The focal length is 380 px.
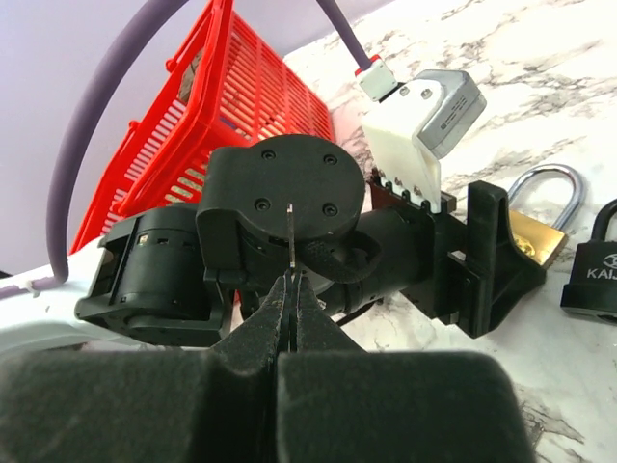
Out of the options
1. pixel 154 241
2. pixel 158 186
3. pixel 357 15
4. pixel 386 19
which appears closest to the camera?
pixel 154 241

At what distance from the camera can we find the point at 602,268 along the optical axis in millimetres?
237

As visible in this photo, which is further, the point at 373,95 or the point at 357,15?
the point at 357,15

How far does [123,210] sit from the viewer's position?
0.388 meters

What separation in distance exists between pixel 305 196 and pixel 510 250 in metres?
0.154

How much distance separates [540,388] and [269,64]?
0.476 meters

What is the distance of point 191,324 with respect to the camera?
19.9cm

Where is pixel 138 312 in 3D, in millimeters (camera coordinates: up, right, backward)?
(-41, -91, -197)

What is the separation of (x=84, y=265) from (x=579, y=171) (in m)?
0.368

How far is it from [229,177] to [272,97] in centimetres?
34.8

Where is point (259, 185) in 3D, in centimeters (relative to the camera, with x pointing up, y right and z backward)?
(1.9, -2.1, -15.3)

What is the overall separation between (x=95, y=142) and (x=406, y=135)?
793mm

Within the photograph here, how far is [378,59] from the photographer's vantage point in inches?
8.28

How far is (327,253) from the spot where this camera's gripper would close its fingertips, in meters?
0.017

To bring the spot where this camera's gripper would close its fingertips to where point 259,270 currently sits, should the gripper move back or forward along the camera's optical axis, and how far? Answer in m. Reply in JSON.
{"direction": "forward", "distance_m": 0.029}

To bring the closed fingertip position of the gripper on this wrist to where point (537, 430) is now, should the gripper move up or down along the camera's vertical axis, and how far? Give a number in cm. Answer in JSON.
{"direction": "down", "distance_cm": 11.2}

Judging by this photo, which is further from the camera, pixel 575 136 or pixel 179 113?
pixel 179 113

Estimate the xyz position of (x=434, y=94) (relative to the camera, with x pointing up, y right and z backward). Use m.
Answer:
(0.070, 0.062, -0.190)

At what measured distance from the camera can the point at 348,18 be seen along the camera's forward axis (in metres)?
0.728

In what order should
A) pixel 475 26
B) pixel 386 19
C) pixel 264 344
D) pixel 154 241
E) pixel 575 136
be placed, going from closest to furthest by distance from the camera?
pixel 264 344, pixel 154 241, pixel 575 136, pixel 475 26, pixel 386 19

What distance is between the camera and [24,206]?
74.4cm

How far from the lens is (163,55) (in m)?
0.835

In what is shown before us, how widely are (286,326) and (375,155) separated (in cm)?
16.7

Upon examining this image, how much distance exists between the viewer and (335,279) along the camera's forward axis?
0.161 m

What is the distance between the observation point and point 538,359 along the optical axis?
0.267 m

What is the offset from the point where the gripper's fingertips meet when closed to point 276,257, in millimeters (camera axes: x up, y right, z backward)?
(10, -8, -9)
